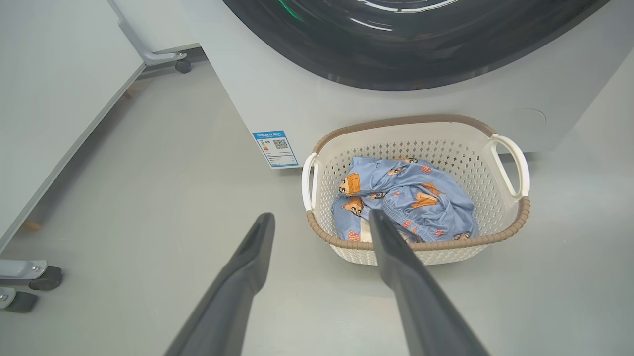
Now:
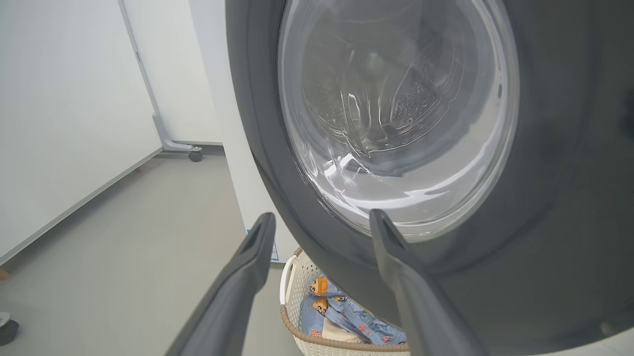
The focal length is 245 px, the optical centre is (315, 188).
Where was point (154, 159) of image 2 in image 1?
[140, 81]
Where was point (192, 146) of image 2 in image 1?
[175, 54]
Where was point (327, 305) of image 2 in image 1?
[362, 205]
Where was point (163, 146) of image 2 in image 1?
[145, 61]
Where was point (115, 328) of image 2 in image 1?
[148, 257]
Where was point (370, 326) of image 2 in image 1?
[417, 221]
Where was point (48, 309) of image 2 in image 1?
[82, 250]
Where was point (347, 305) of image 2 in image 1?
[386, 201]
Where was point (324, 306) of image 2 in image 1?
[358, 207]
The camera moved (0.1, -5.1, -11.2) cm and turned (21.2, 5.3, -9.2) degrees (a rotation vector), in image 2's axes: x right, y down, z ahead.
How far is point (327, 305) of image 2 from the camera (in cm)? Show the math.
Match in image 1: (362, 205)
Lens distortion: small
Corrected for the turn = (362, 205) rotated by (-21.2, -5.3, 9.2) degrees = (331, 308)
Parallax in x = 331 - 327 = 4 px, too small to triangulate
Depth ≈ 52.8 cm
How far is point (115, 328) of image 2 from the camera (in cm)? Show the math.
Match in image 1: (148, 257)
Lens distortion: too large to triangulate
Depth ≈ 53.3 cm
